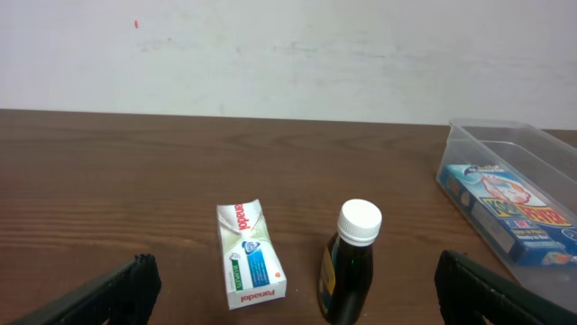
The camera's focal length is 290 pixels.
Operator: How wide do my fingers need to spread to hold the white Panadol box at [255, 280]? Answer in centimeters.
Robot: 4.7 centimeters
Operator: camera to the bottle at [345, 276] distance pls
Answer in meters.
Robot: 0.220 meters
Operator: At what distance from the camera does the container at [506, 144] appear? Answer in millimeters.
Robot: 432 millimeters
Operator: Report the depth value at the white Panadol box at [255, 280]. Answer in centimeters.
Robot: 24.7 centimeters
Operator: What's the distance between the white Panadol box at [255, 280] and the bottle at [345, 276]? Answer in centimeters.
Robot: 7.7 centimeters
